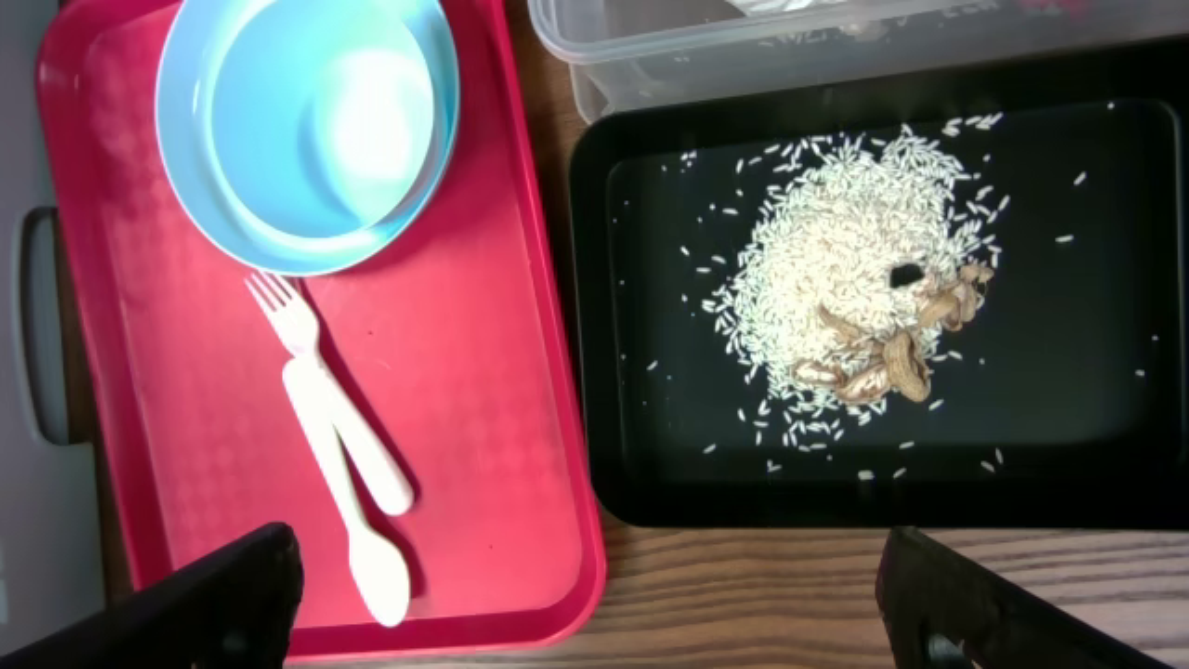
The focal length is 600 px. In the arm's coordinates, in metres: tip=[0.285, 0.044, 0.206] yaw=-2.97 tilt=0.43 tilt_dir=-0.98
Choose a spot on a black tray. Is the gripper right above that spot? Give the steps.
Black tray: pixel (1080, 324)
Where the gripper would land: (669, 388)
Error right in the image ≈ 0.180 m
Error up in the image ≈ 0.034 m
Image right, in the arm's axes = (cos(yaw), sin(yaw)) = (cos(-2.97), sin(-2.97)) = (-0.985, -0.171)
Image up, in the arm's axes = (-sin(yaw), cos(yaw)) = (0.171, -0.985)
Move = error right · image right + error up · image up = 0.180 · (-0.985, -0.171) + 0.034 · (0.171, -0.985) = (-0.171, -0.064) m
Target = tip + move = (0.285, 0.044) + (-0.171, -0.064) = (0.114, -0.020) m
Distance to move = √((-0.171)² + (-0.064)²) = 0.183 m
Lined up (within 0.02 m)? 0.183 ≥ 0.02, so no
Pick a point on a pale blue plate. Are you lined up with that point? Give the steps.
Pale blue plate: pixel (287, 210)
Where the gripper would land: (669, 388)
Error right in the image ≈ -0.207 m
Error up in the image ≈ 0.093 m
Image right, in the arm's axes = (cos(yaw), sin(yaw)) = (cos(-2.97), sin(-2.97)) = (-0.985, -0.171)
Image up, in the arm's axes = (-sin(yaw), cos(yaw)) = (0.171, -0.985)
Move = error right · image right + error up · image up = -0.207 · (-0.985, -0.171) + 0.093 · (0.171, -0.985) = (0.220, -0.056) m
Target = tip + move = (0.285, 0.044) + (0.220, -0.056) = (0.505, -0.012) m
Distance to move = √(0.220² + (-0.056)²) = 0.227 m
Lined up (within 0.02 m)? 0.227 ≥ 0.02, so no
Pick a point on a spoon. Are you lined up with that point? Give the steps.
Spoon: pixel (378, 560)
Where the gripper would land: (669, 388)
Error right in the image ≈ -0.159 m
Error up in the image ≈ -0.100 m
Image right, in the arm's axes = (cos(yaw), sin(yaw)) = (cos(-2.97), sin(-2.97)) = (-0.985, -0.171)
Image up, in the arm's axes = (-sin(yaw), cos(yaw)) = (0.171, -0.985)
Move = error right · image right + error up · image up = -0.159 · (-0.985, -0.171) + (-0.100) · (0.171, -0.985) = (0.140, 0.126) m
Target = tip + move = (0.285, 0.044) + (0.140, 0.126) = (0.425, 0.170) m
Distance to move = √(0.140² + 0.126²) = 0.188 m
Lined up (within 0.02 m)? 0.188 ≥ 0.02, so no
